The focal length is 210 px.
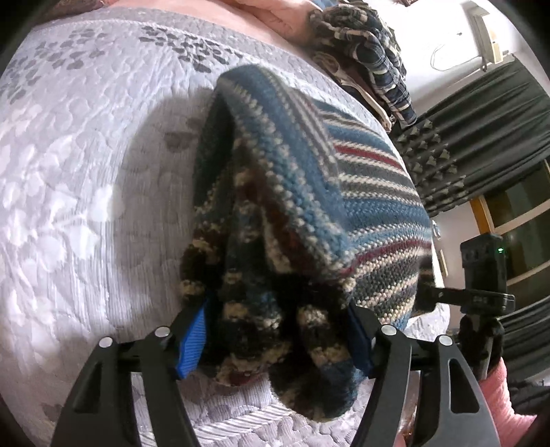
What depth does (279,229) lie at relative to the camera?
86 mm

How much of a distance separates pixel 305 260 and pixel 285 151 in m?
0.050

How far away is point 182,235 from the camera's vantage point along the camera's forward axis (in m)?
0.126

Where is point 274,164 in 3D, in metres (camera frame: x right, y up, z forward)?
(0.000, 0.030, 0.088)

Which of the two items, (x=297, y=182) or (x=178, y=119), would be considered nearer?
(x=297, y=182)

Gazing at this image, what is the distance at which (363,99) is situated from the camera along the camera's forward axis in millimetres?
612

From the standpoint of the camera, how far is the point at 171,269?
0.114 m

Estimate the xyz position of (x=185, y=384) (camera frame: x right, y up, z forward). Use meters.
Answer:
(-0.051, -0.086, 0.090)

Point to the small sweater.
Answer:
[343,192]

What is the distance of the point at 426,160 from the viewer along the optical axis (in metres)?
1.816

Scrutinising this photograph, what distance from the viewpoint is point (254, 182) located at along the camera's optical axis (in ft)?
0.310

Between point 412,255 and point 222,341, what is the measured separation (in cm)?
14.9

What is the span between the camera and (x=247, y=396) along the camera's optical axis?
0.109 metres

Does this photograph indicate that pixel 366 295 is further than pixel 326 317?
Yes

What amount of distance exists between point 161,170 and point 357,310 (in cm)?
14.9

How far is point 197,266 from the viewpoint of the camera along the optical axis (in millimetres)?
108

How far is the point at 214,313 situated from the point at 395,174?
0.210 metres

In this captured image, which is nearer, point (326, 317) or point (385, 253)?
point (326, 317)
